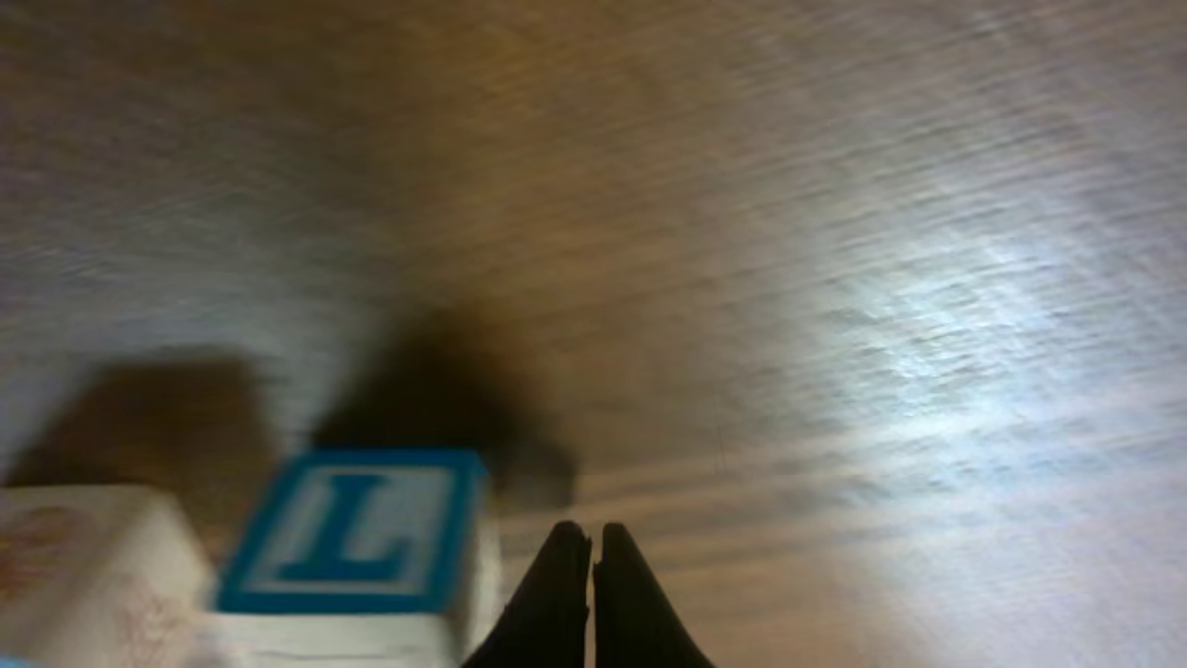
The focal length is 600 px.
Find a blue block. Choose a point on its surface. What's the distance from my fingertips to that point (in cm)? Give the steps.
Where the fingertips would meet: at (587, 553), depth ~ 9.5 cm
Blue block: at (357, 540), depth ~ 8.1 cm
Forward = object depth - fingertip depth = 8.1 - 9.5 = -1.4 cm
Right of the fingertips ~ -3.1 cm
Down from the fingertips ~ -0.7 cm
Straight-line distance = sqrt(forward**2 + right**2 + down**2) = sqrt((-1.4)**2 + (-3.1)**2 + (-0.7)**2) = 3.5 cm
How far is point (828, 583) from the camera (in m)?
0.114
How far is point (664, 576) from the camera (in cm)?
11.2
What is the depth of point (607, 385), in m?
0.090
